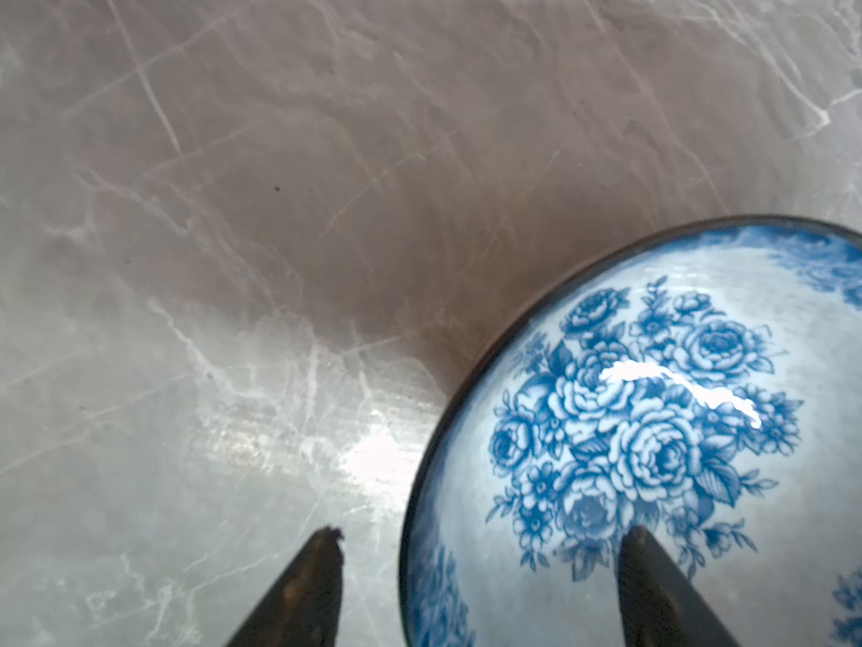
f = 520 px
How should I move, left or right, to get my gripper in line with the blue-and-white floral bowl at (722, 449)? right
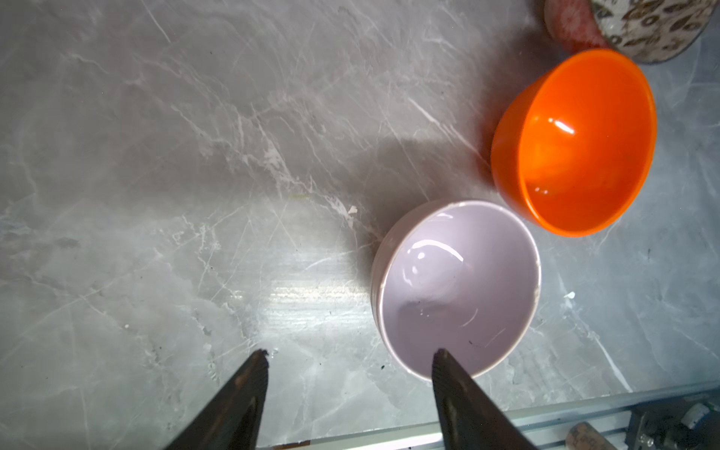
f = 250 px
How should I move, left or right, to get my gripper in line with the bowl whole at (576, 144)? right
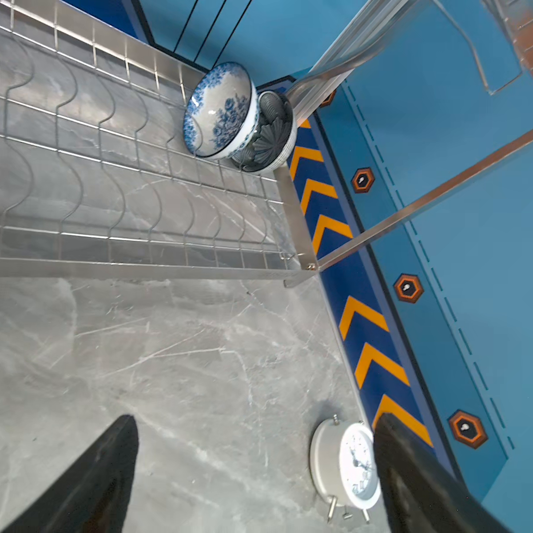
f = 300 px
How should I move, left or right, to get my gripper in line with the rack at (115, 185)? left
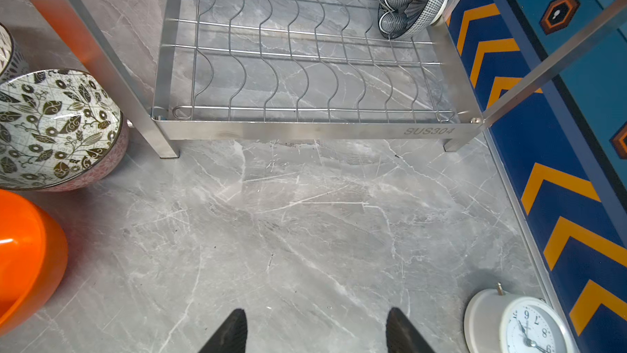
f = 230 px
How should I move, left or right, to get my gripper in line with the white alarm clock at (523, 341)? right
